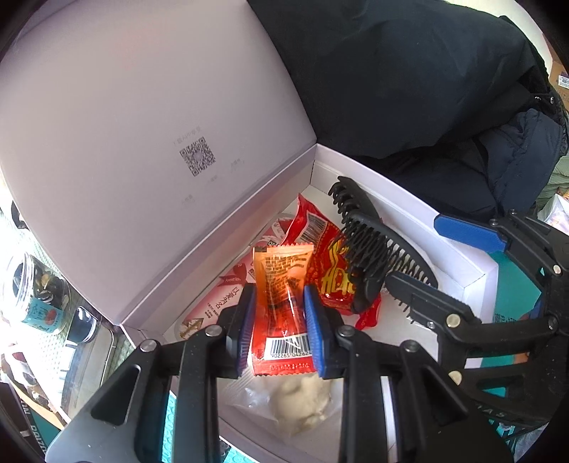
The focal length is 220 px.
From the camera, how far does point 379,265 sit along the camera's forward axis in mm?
131

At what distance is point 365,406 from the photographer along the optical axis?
0.135 ft

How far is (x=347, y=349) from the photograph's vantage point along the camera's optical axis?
0.224 feet

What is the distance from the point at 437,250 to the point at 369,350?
0.12 m

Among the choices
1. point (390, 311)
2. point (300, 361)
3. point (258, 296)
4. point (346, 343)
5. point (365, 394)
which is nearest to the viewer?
point (365, 394)

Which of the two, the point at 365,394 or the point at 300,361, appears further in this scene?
the point at 300,361

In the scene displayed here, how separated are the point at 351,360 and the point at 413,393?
2.5 cm

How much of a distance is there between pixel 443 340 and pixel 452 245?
8.6 centimetres

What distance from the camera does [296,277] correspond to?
122 millimetres

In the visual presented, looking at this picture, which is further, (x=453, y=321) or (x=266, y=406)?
(x=266, y=406)

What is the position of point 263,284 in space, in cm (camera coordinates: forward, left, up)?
(12.1, 1.0, -3.1)

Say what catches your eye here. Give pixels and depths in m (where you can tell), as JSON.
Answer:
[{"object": "red snack packet", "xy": [320, 246]}, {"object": "orange snack packet", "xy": [281, 285], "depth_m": 0.121}, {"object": "white box", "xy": [459, 256], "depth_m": 0.118}, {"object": "small jar", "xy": [39, 296]}, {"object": "black comb-like hair clip", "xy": [377, 249], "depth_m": 0.137}, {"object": "pale bun", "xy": [302, 402], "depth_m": 0.111}]

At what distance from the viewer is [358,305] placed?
13.1cm

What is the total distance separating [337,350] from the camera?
0.225 ft

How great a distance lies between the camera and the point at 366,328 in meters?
0.14

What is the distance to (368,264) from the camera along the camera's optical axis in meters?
0.13

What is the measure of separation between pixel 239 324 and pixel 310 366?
0.04 meters

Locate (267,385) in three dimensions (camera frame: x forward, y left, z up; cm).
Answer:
(11.8, 0.9, -10.3)
